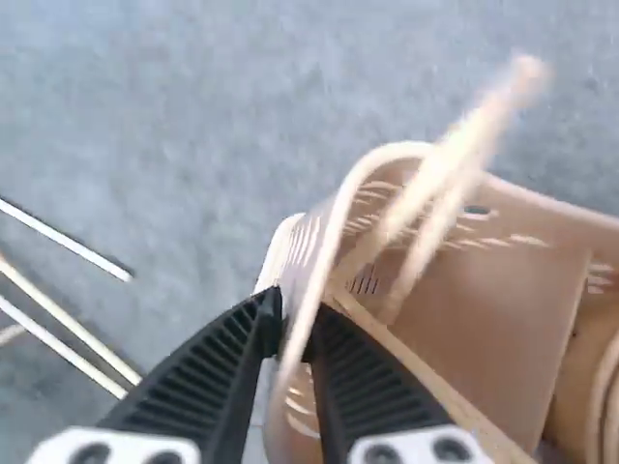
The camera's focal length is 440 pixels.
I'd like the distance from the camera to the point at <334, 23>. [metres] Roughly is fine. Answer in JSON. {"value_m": 0.32}
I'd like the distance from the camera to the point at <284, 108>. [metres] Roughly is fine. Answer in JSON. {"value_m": 0.30}
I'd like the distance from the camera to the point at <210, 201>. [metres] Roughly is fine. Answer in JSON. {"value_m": 0.29}
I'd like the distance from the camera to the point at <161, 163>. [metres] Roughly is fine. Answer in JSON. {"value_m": 0.30}
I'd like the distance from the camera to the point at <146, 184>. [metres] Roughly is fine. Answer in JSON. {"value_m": 0.30}
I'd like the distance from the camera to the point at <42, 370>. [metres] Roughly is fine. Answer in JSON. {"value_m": 0.28}
